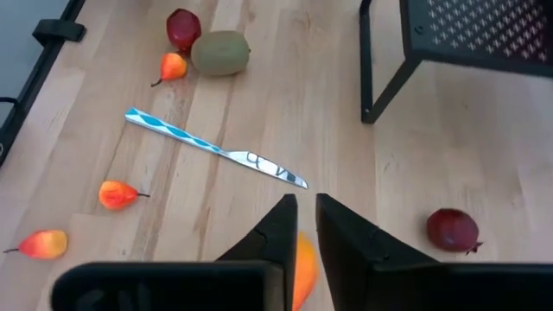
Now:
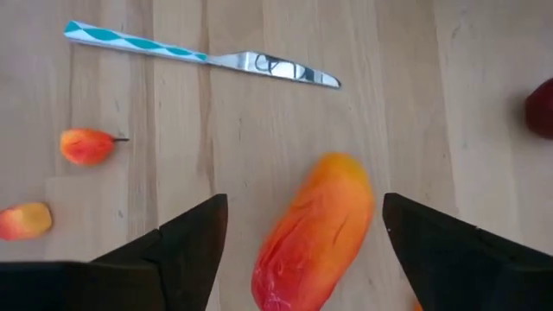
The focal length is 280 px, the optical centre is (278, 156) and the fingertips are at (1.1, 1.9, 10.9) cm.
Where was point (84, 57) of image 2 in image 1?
[131, 132]
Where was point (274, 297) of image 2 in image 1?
out of view
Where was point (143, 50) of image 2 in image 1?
[176, 136]
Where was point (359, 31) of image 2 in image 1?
[325, 154]
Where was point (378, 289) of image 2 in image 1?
out of view
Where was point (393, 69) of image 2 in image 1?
[344, 183]
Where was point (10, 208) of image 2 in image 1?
[45, 231]
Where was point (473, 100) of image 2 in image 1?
[395, 213]
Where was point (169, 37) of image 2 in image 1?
[196, 131]
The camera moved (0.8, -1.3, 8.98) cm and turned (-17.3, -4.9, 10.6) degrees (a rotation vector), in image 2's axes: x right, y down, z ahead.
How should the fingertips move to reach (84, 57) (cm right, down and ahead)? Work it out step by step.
In image 1: (131, 132)
Lens distortion: small
With the camera's turn undone = (131, 132) rotated by (17.3, 4.9, -10.6) degrees = (143, 72)
Disparity in x = 143 - 84 = 59 px
Pixels from centre = 143 - 278 = -135 px
Depth = (focal length * move right - pixels from centre * move ahead) / disparity = (280 * 0.8 - (-135) * 8.98) / 59 = (224 - (-1212.3)) / 59 = 1436.3 / 59 = 24.3 cm
Right of the camera: about -17.2 cm
Down from the camera: about -8.7 cm
Offset = (right, down, depth) - fingertips = (-17.2, -8.7, 24.3) - (1.1, 1.9, 10.9) = (-18.3, -10.6, 13.4) cm
Between the fingers? no
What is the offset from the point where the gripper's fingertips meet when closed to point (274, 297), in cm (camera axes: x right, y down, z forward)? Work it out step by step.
In image 1: out of view, so can't triangulate
Depth by eye: about 16.9 cm
Right of the camera = (x - centre x) * depth / focal length = (274 - 278) * 16.9 / 280 = -0.2 cm
Down from the camera = (y - centre y) * depth / focal length = (297 - 156) * 16.9 / 280 = 8.5 cm
Offset = (right, down, depth) - fingertips = (-0.2, 8.5, 16.9) - (1.1, 1.9, 10.9) = (-1.3, 6.6, 6.0) cm
Between the fingers? no
